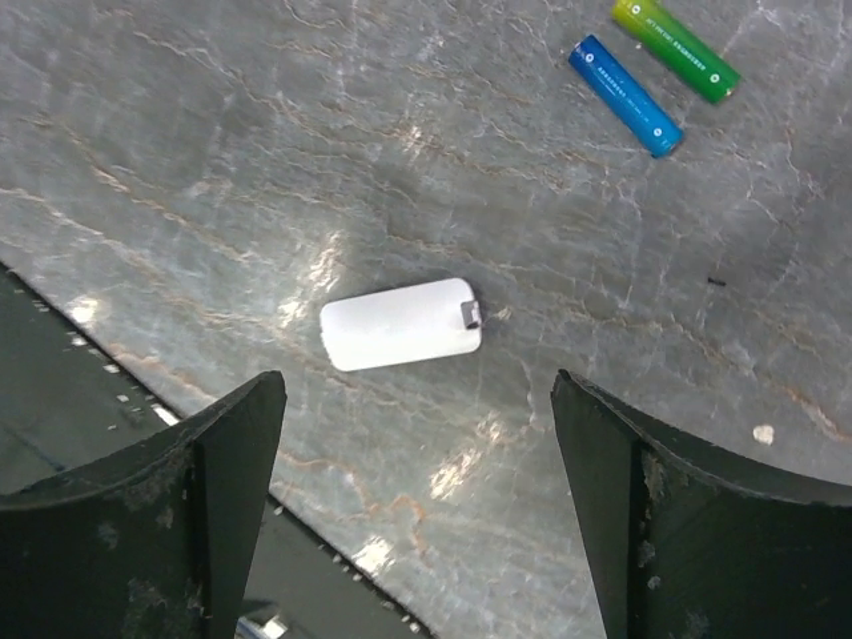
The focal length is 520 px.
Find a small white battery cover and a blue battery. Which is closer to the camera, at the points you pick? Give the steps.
Small white battery cover: at (400, 324), depth ≈ 19.0 cm
Blue battery: at (626, 96), depth ≈ 15.7 cm
Depths: 15.7 < 19.0
Closer: blue battery
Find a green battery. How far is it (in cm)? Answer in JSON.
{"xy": [675, 51], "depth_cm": 15.3}
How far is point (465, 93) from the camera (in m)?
0.18
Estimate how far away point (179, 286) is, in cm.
21.2
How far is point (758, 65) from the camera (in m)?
0.16
